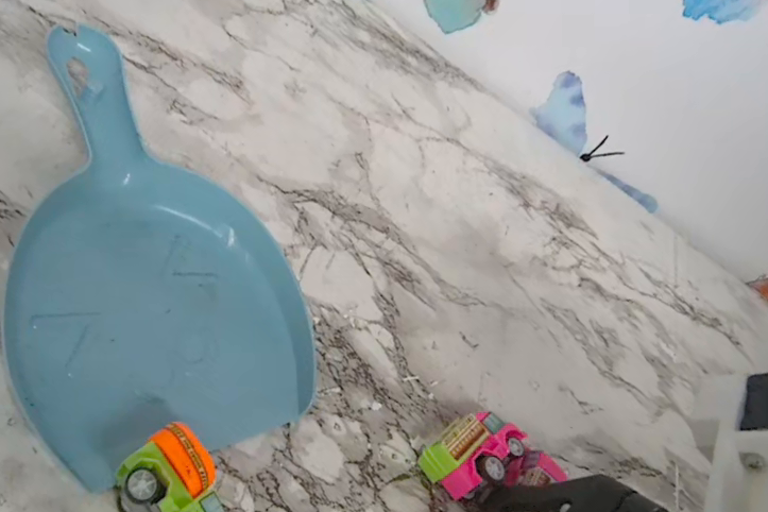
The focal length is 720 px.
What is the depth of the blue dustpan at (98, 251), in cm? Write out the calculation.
Actual span ≈ 11.9 cm
Edge pixels: (6, 285), (238, 202)
Span in pixels = √((238 − 6)² + (285 − 202)²) = 246 px
Distance = focal length × actual span ÷ span in pixels = 720 × 11.9 ÷ 246 = 34.8 cm
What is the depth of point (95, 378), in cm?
30.7
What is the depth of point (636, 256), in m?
0.54
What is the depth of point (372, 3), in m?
0.55
